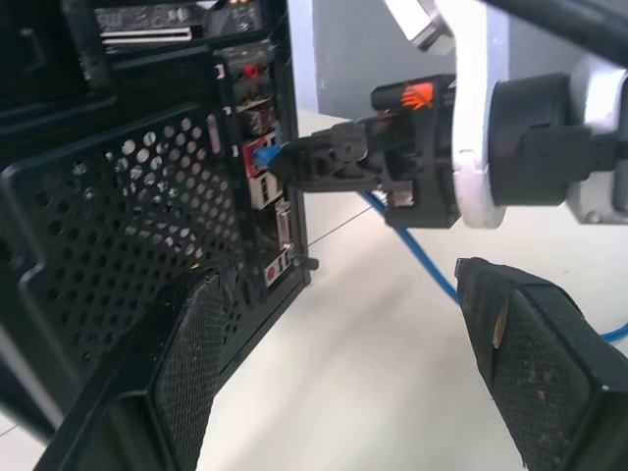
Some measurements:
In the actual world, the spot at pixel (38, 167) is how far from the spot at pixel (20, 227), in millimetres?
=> approx 20 mm
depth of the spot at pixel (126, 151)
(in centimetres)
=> 14.9 cm.
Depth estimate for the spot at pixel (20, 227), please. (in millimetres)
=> Depth: 120 mm.
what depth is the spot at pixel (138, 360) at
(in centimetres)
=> 6.2 cm from the camera.
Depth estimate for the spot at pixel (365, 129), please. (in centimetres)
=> Estimated at 12.9 cm.
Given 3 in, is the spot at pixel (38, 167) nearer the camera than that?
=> No.
